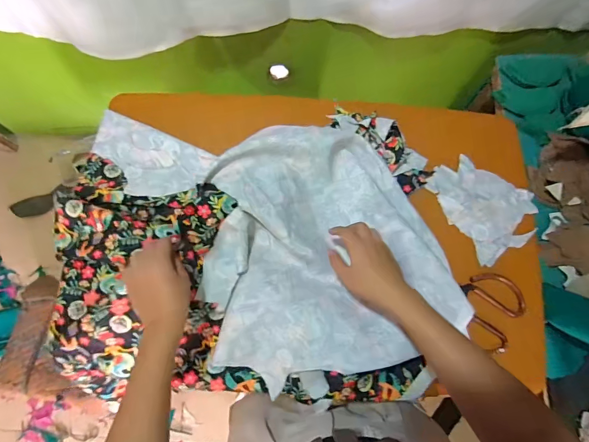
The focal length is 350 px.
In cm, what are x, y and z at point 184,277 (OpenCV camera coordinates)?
(-14.2, 7.3, 45.5)

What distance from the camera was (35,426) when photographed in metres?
1.098

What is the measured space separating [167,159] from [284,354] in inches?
14.47

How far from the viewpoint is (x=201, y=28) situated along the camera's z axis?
0.746 m

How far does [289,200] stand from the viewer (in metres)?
0.545

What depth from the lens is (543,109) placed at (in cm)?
74.2

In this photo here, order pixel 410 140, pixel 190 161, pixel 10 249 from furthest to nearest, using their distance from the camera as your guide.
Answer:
1. pixel 10 249
2. pixel 410 140
3. pixel 190 161

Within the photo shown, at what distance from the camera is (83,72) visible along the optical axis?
98.9 cm

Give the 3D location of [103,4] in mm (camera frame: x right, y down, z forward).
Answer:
(-354, -401, 656)

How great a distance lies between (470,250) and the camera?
22.74 inches

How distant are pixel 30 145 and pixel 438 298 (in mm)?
1490

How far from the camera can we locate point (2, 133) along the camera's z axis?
1250mm

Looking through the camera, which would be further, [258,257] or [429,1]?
[429,1]

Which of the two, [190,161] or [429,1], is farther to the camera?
[429,1]

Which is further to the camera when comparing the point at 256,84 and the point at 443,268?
the point at 256,84

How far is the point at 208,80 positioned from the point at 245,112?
0.135 metres

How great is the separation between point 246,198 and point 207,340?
8.64 inches

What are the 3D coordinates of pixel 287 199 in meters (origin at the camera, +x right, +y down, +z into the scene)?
(-0.011, -0.033, 0.538)

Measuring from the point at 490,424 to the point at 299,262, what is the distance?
0.301 meters

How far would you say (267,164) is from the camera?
546 millimetres

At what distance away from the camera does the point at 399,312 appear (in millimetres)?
413

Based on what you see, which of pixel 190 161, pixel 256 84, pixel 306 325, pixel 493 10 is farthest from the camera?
pixel 256 84

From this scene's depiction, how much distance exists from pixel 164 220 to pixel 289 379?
1.030ft
